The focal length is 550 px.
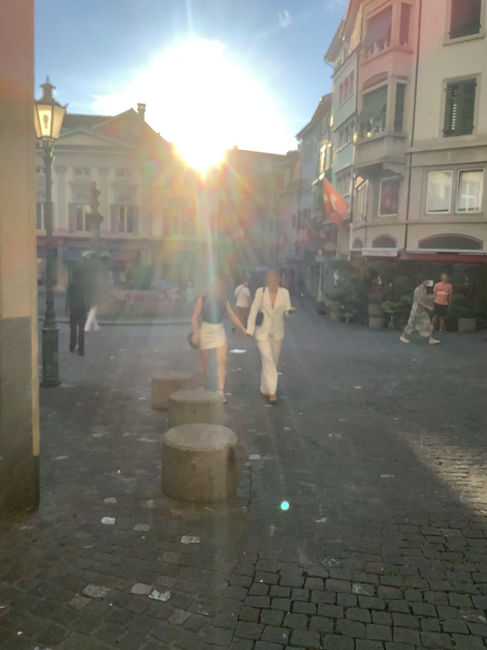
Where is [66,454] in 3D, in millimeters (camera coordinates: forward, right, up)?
(4074, -1319, -1020)

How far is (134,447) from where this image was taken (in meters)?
4.38

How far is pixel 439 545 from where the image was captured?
2.88 metres

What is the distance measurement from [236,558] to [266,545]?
0.72 feet

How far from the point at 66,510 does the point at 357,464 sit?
217 cm

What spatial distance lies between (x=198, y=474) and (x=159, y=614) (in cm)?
119

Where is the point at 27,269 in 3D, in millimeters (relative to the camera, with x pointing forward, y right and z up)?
(2953, -1162, 264)

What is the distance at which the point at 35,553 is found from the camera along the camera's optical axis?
2623 mm

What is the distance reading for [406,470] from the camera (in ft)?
13.3

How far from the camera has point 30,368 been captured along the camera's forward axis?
2984mm

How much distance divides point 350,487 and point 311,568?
1.15 meters

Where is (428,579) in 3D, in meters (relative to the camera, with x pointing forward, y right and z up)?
(2.56, 0.87, -1.23)

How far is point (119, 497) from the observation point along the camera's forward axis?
3.33 m

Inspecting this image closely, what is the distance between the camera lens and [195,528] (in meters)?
3.00

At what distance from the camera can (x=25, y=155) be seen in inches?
114

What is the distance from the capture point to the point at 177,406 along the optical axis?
4.82m

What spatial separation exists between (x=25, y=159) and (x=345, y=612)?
267 cm

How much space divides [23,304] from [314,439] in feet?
9.52
